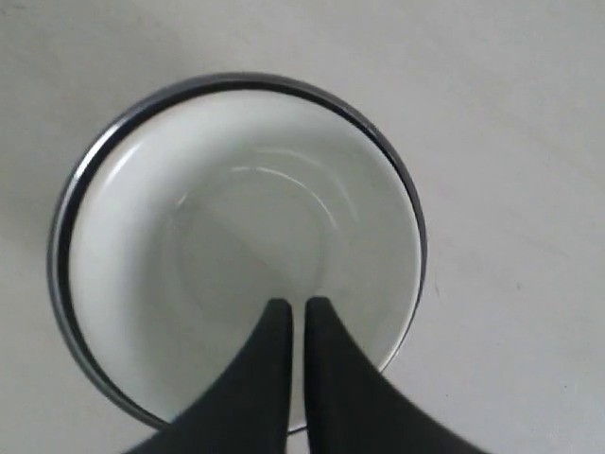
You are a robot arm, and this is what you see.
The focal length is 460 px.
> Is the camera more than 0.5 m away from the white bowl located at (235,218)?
No
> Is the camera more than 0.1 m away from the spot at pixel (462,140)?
Yes
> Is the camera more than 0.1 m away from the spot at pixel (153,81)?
Yes
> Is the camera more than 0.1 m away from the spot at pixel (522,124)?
Yes
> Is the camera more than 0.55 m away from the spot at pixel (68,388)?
No
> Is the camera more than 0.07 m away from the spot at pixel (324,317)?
Yes
